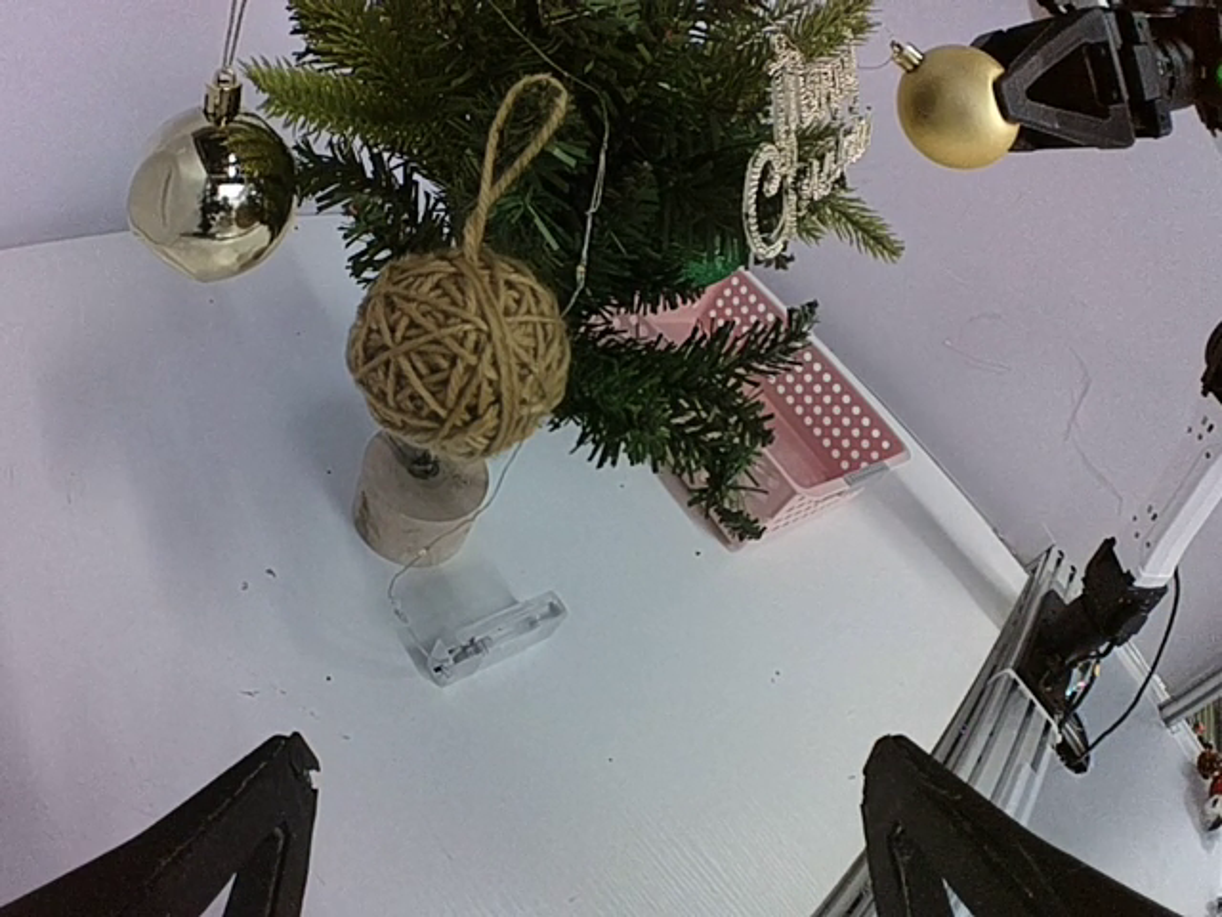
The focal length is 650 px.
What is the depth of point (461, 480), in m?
0.368
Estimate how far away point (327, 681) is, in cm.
30.2
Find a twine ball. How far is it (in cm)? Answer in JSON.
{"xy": [455, 342], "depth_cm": 13.9}
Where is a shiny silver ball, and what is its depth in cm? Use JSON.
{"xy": [214, 186], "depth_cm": 15.5}
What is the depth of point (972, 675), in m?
0.512
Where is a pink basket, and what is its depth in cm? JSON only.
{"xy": [833, 440], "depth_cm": 61.5}
